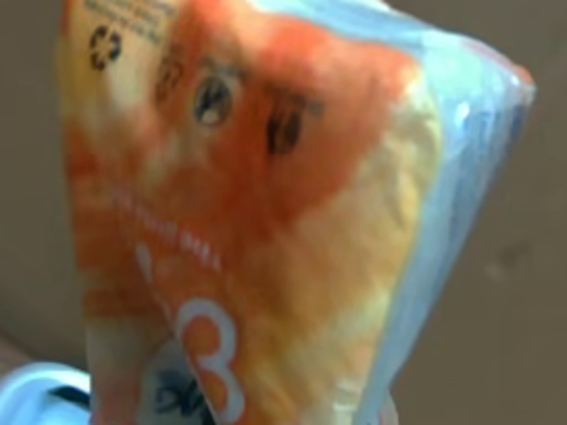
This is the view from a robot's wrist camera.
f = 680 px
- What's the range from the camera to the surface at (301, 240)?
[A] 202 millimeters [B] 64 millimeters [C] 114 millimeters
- B
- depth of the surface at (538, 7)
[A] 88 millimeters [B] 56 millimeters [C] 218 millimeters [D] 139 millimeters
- C
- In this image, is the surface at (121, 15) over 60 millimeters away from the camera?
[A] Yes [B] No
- A
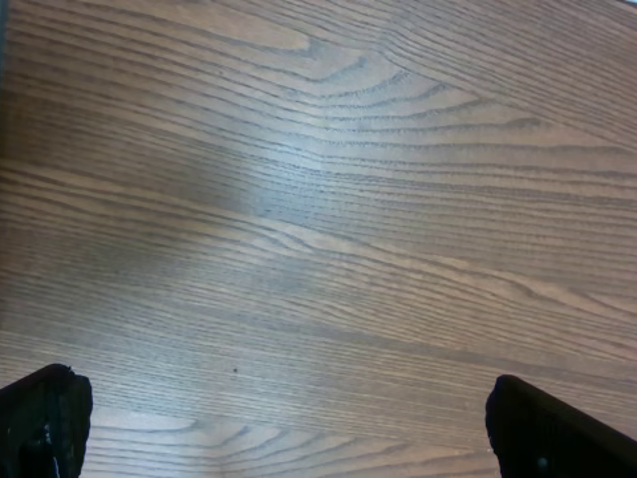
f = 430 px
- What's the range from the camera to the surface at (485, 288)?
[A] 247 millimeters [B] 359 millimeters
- B
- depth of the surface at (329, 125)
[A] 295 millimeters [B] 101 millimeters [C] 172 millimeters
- A
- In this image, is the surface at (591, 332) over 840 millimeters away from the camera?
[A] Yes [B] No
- B
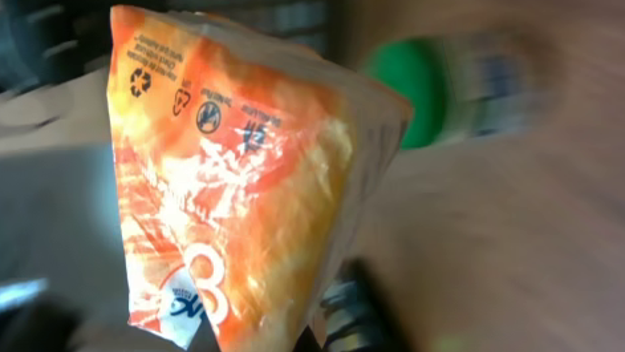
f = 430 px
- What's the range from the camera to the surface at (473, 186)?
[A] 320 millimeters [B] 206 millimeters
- A
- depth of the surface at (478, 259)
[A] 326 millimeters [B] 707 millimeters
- A
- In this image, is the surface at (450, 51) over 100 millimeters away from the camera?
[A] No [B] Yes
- B
